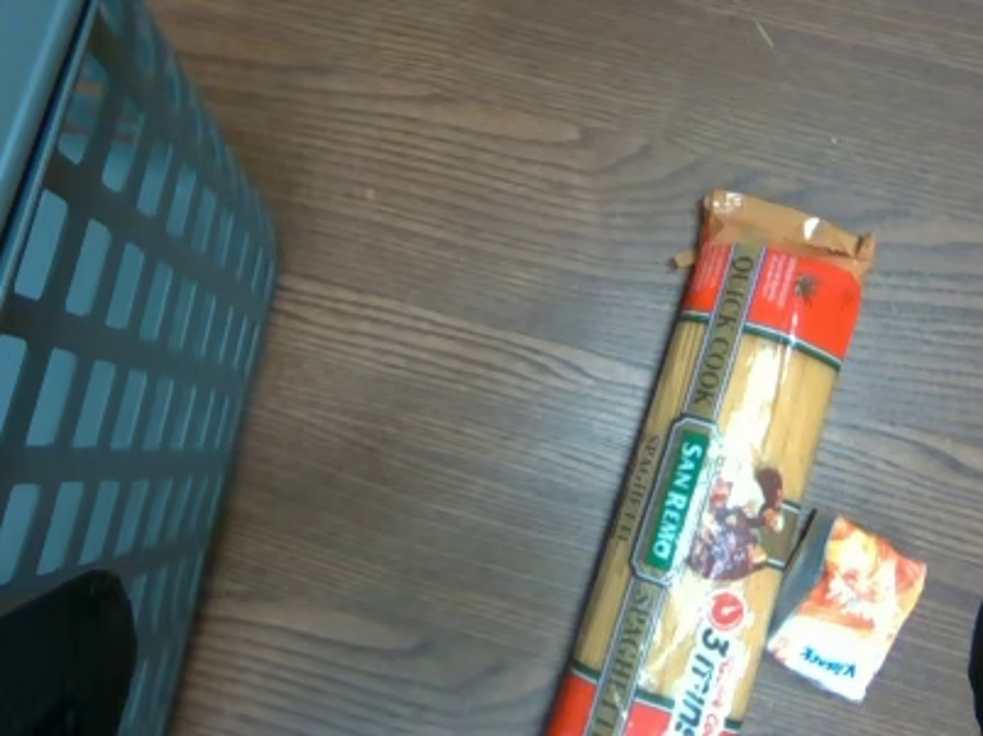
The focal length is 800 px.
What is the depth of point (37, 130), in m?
0.16
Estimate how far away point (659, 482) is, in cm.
38.3
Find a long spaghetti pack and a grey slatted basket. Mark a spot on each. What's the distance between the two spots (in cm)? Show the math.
Long spaghetti pack: at (703, 534), depth ≈ 37.1 cm
Grey slatted basket: at (18, 245), depth ≈ 16.3 cm
Offset in the image plane ≈ 21.4 cm
Depth offset = 37.1 − 16.3 = 20.8 cm
Straight-line distance = √(offset in the image plane² + depth offset²) = √(21.4² + 20.8²) = 29.8 cm
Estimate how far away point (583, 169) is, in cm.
43.8
